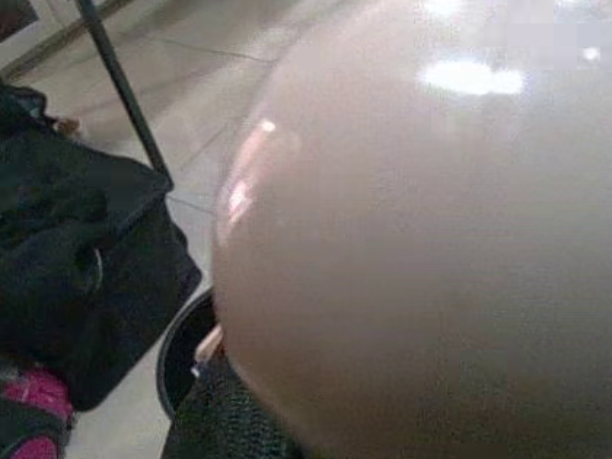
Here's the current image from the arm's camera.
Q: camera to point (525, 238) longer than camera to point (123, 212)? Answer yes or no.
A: No
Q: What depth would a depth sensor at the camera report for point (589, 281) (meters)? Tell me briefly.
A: Roughly 0.048 m.
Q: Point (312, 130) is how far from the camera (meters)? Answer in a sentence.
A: That's 0.056 m.
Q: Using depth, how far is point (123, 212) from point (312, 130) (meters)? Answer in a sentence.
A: It's about 0.903 m.
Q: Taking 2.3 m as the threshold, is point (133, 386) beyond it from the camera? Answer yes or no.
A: No
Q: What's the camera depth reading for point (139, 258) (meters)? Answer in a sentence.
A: I'd estimate 0.940 m.
